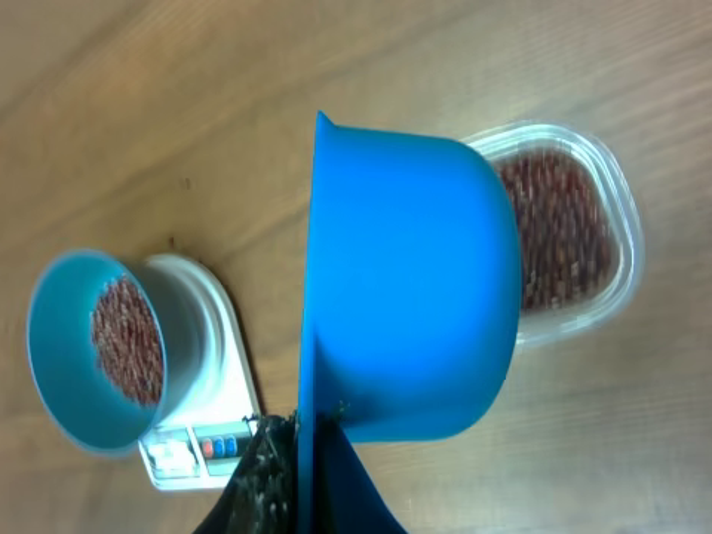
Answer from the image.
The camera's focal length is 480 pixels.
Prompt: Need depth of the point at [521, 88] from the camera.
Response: 33.7 cm

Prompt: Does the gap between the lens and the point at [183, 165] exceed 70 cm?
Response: No

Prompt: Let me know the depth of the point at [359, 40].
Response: 37.7 cm

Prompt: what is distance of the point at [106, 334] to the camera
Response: 42.6 cm

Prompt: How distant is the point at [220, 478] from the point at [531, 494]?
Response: 26.7 cm

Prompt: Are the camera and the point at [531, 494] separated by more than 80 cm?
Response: No

